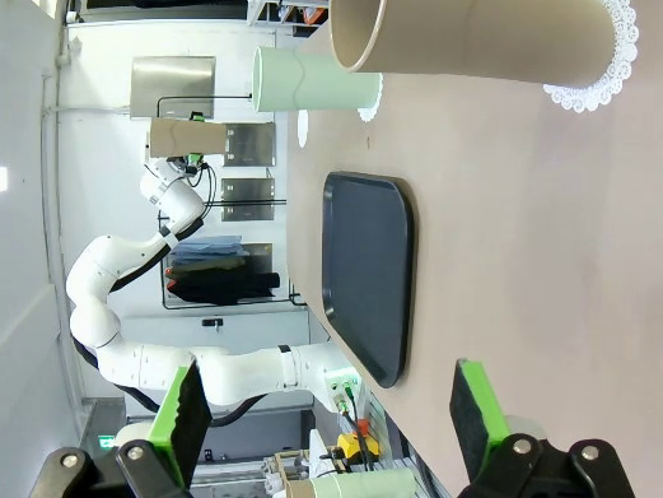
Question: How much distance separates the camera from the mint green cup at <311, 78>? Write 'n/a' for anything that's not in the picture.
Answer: Looks like 0.55 m.

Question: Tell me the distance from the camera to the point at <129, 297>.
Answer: That's 4.14 m.

